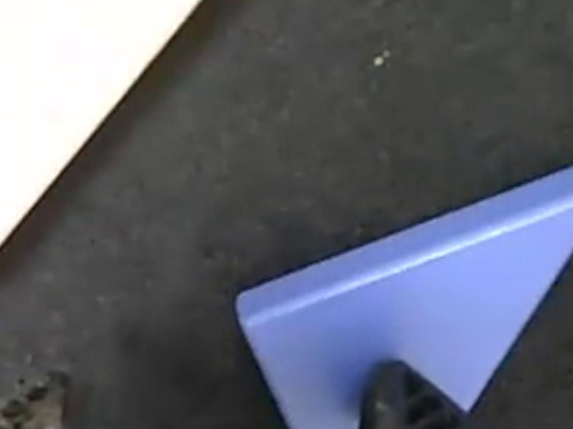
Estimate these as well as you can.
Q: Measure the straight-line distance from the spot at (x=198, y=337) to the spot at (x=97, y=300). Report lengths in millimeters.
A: 14
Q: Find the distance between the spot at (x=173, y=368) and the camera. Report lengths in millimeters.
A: 120
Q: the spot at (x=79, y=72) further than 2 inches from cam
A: Yes
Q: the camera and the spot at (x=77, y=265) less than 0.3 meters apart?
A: Yes
